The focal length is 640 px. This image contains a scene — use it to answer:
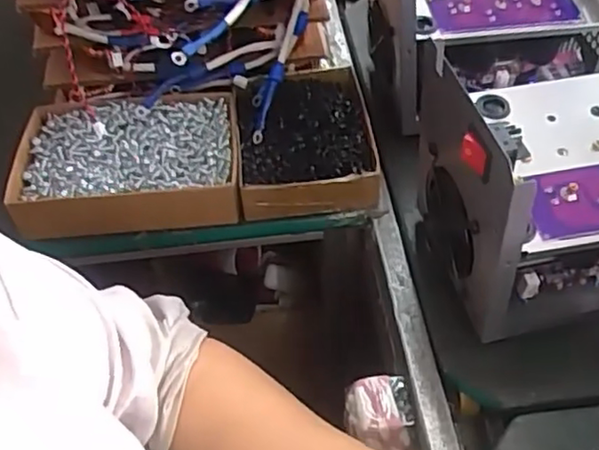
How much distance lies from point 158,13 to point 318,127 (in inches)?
7.92

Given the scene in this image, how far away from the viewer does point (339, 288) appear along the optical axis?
102.0cm

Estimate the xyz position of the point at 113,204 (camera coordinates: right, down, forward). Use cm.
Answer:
(-17.0, -1.9, 58.3)

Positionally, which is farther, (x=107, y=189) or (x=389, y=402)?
(x=107, y=189)

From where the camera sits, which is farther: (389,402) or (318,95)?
(318,95)

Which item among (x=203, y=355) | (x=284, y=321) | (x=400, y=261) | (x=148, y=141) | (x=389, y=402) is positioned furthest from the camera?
(x=284, y=321)

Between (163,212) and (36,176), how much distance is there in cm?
13.3

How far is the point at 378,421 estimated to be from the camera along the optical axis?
494 mm

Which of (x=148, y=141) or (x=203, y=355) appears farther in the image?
(x=148, y=141)

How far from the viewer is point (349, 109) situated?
0.660m

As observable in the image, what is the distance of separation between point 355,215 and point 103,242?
24.5 centimetres

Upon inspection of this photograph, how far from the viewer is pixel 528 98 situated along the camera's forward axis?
19.60 inches

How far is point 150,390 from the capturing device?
0.381 m

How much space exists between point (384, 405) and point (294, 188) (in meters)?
0.205

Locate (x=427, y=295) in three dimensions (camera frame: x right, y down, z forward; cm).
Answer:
(10.9, 6.0, 54.3)

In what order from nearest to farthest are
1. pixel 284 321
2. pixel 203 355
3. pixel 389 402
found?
pixel 203 355
pixel 389 402
pixel 284 321

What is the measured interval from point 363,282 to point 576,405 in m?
0.546

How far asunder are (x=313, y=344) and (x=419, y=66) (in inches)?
21.02

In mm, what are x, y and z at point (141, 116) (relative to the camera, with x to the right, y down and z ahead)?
(-161, -111, 654)

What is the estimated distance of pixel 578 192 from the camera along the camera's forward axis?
0.441m

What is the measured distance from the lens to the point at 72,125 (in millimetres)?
653

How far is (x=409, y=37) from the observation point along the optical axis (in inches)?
22.97

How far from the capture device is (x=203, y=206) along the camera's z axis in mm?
592
